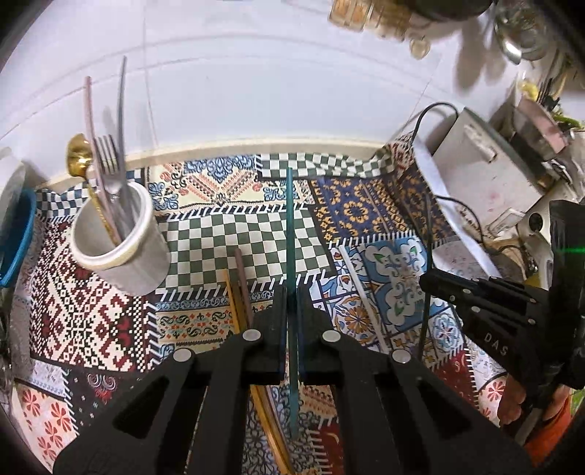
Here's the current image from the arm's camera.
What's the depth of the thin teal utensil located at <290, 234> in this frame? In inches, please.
5
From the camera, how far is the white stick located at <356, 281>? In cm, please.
26
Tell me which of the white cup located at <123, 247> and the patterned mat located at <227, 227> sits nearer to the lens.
white cup
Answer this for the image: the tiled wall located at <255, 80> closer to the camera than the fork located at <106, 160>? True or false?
false
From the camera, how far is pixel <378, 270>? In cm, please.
28
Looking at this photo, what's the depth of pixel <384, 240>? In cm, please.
31
